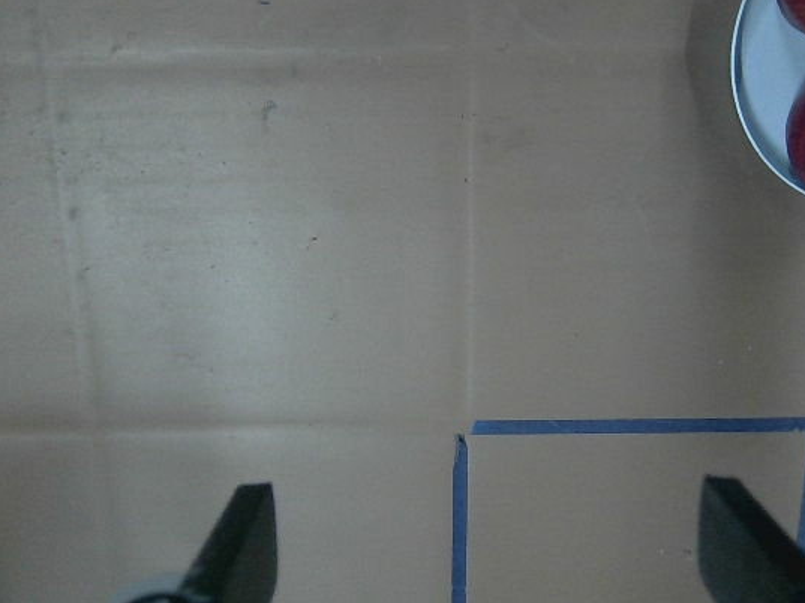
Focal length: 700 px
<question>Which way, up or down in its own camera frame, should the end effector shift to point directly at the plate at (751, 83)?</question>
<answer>up</answer>
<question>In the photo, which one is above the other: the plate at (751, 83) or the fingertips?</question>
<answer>The plate at (751, 83)</answer>
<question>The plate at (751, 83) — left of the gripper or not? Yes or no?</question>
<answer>No</answer>
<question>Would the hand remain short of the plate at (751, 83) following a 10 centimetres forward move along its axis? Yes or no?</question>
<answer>Yes</answer>
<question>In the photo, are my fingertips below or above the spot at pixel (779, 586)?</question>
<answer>Above</answer>
